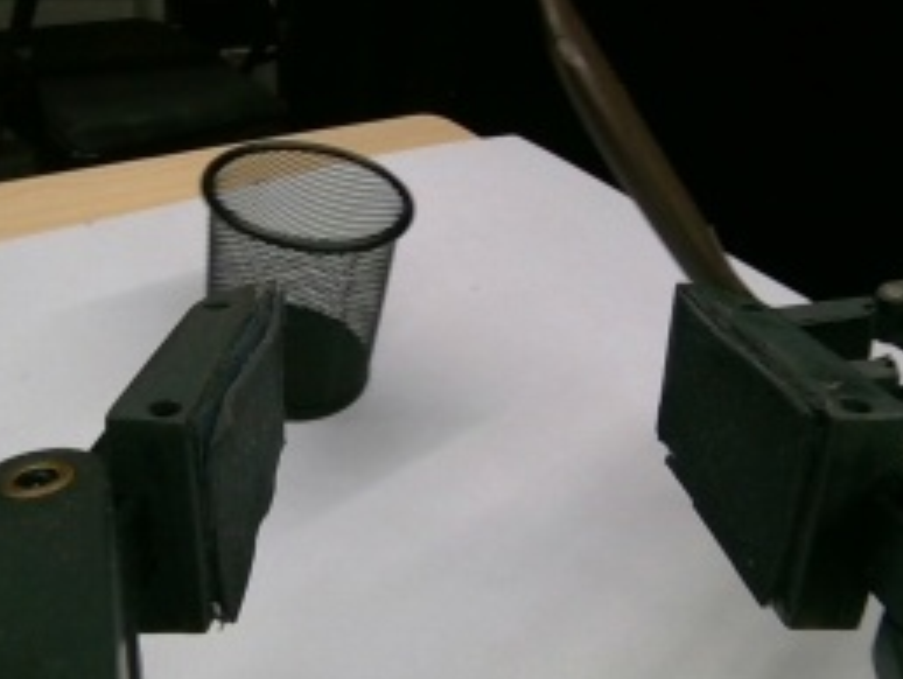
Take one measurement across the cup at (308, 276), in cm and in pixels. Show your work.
True size: about 12.6 cm
Edge pixels: (308, 145), (308, 418)
Size in the image = 418 - 145 = 273 px
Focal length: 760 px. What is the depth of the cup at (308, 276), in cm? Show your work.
Distance from the camera = focal length * true size / size in the image = 760 * 12.6 / 273 = 35.1 cm
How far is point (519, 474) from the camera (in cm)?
35.7
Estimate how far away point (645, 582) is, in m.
0.32
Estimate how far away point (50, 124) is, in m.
0.98
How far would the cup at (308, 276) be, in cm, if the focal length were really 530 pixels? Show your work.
Distance from the camera = focal length * true size / size in the image = 530 * 12.6 / 273 = 24.5 cm
